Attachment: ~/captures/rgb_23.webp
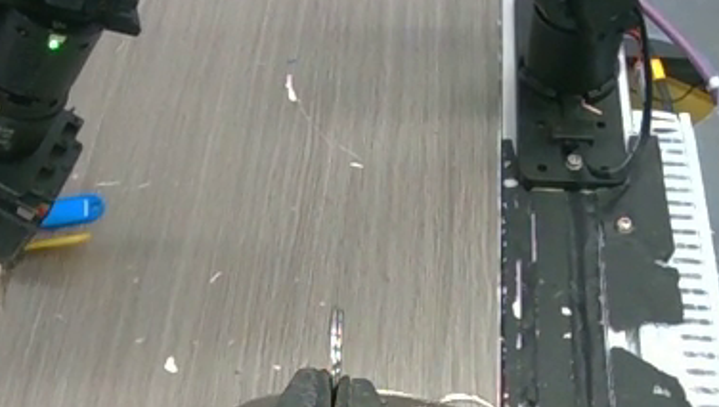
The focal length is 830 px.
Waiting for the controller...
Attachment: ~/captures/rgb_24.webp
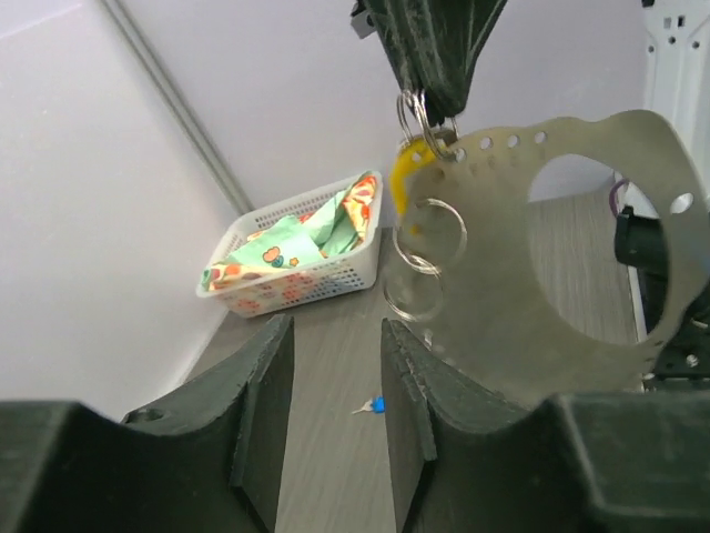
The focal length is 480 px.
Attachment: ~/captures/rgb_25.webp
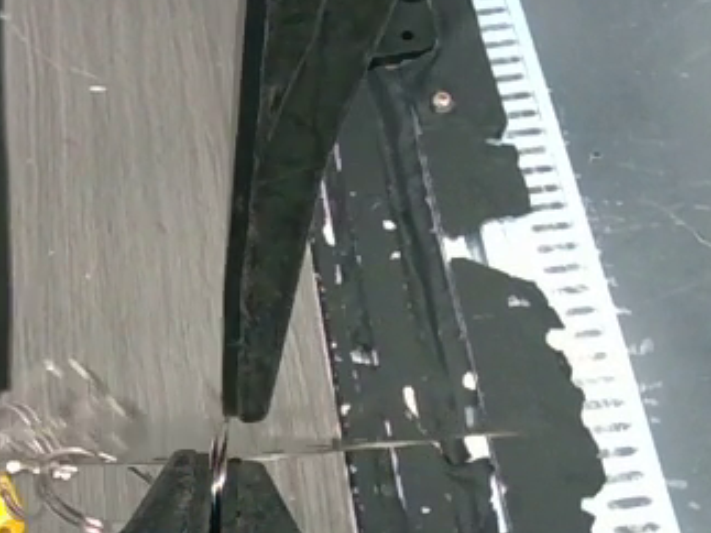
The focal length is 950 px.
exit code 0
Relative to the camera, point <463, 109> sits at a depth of 491 millimetres.
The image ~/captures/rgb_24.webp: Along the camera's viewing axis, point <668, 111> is 429 millimetres out.
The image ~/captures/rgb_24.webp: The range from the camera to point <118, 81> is 846 millimetres.
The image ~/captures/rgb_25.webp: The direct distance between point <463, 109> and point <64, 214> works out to 204 millimetres.
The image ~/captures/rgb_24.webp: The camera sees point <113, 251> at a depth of 799 millimetres.
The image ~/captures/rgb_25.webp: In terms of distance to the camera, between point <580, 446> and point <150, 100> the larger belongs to point <150, 100>.
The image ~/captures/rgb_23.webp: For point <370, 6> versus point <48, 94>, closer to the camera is point <48, 94>.
